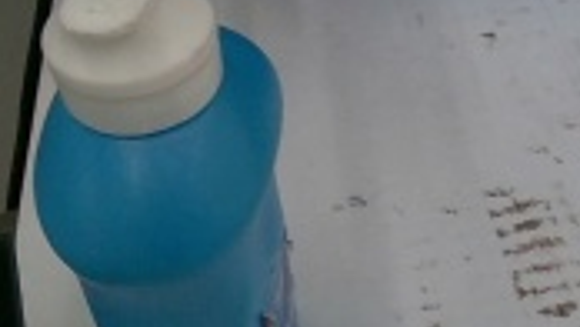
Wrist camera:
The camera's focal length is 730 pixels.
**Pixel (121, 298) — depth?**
Around 158 mm.

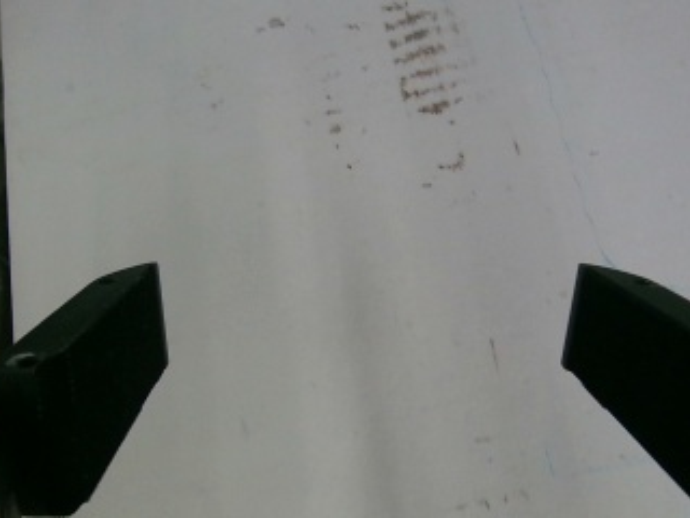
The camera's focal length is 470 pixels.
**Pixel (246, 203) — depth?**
Around 245 mm.

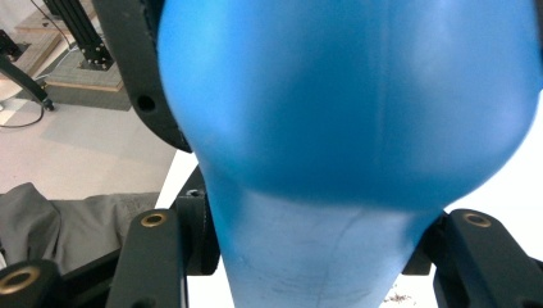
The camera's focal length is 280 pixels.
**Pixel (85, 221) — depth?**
Around 383 mm.

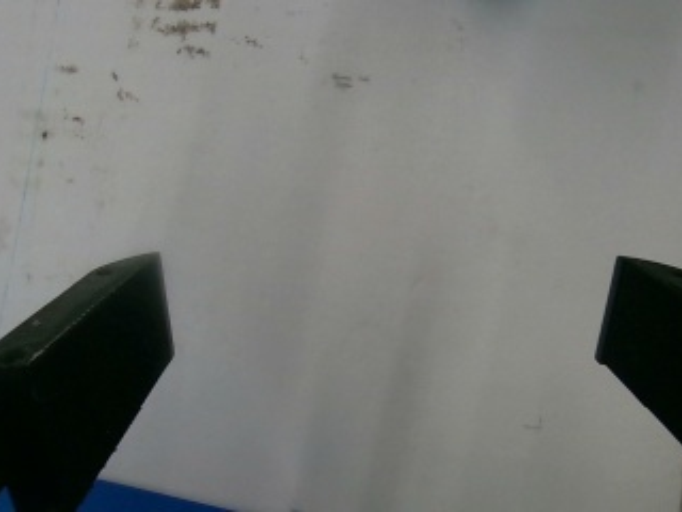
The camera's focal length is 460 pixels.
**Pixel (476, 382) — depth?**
Around 191 mm.

